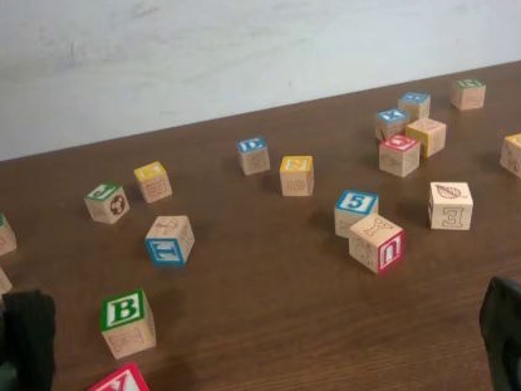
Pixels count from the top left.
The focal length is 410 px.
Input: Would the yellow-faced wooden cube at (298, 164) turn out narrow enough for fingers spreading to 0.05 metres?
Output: Yep
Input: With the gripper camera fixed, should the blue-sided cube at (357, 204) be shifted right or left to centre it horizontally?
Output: left
